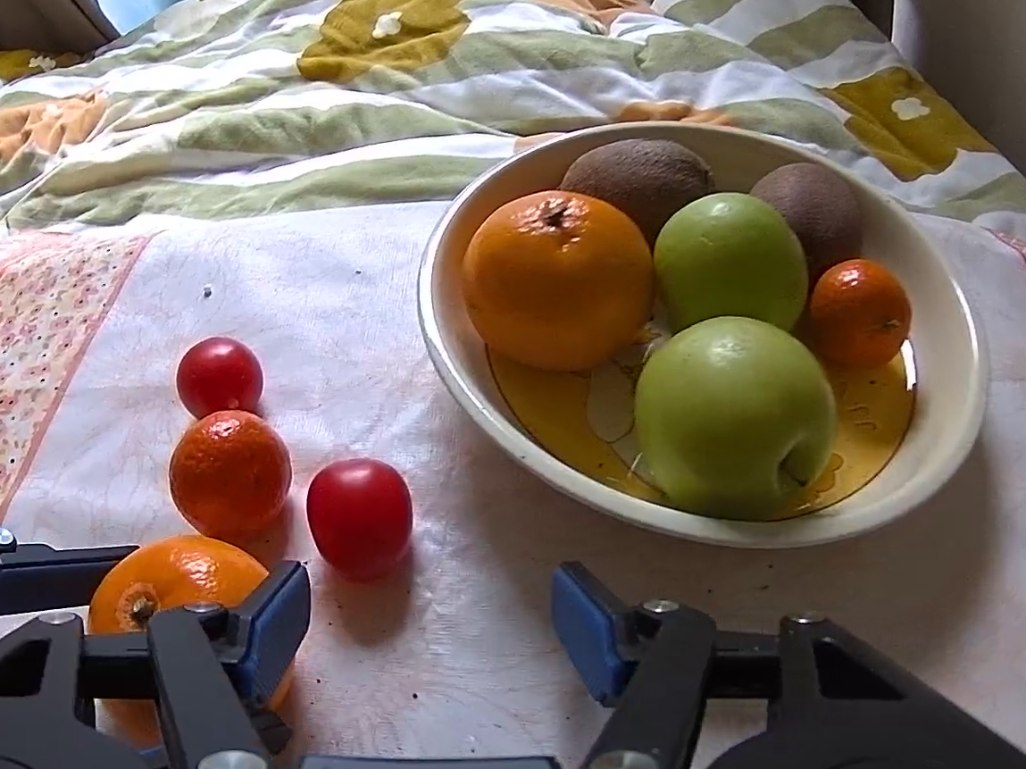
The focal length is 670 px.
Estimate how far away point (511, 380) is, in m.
0.215
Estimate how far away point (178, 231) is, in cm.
33.2
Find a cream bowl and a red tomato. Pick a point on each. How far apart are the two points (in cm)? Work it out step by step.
Cream bowl: pixel (949, 354), depth ~ 17.4 cm
Red tomato: pixel (359, 503), depth ~ 18.1 cm
Offset across the image ~ 20.1 cm
Depth offset = 18.1 - 17.4 = 0.7 cm
Straight-line distance = sqrt(offset across the image**2 + depth offset**2) = sqrt(20.1**2 + 0.7**2) = 20.1 cm
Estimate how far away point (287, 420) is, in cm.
23.5
